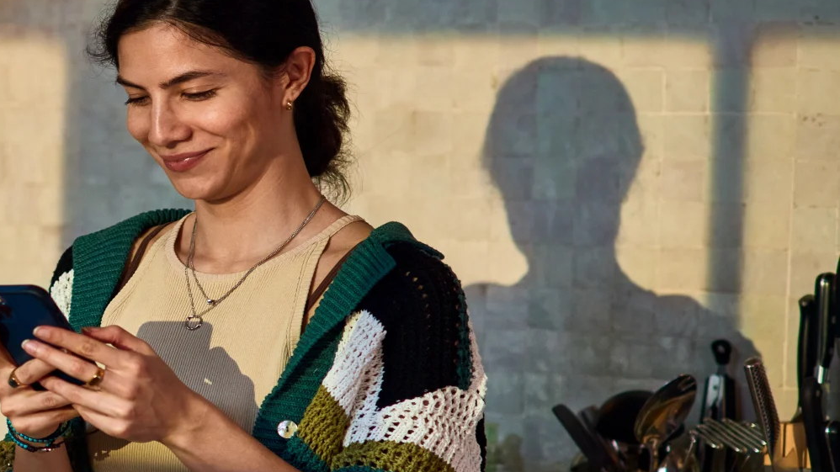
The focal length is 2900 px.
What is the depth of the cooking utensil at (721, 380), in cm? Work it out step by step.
Endpoints: (719, 338), (719, 420)
True size ~ 8.8 cm
Size in pixels = 420 - 338 = 82 px
Distance from the camera = focal length * true size / size in pixels = 2900 * 8.8 / 82 = 311.2 cm
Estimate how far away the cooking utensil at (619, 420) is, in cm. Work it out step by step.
Endpoints: (636, 389), (619, 442)
True size ~ 5.9 cm
Size in pixels = sqrt((636 - 619)**2 + (442 - 389)**2) = 56 px
Distance from the camera = focal length * true size / size in pixels = 2900 * 5.9 / 56 = 305.5 cm
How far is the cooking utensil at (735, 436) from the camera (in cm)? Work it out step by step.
Endpoints: (694, 430), (765, 441)
True size ~ 7.5 cm
Size in pixels = sqrt((765 - 694)**2 + (441 - 430)**2) = 72 px
Distance from the camera = focal length * true size / size in pixels = 2900 * 7.5 / 72 = 302.1 cm
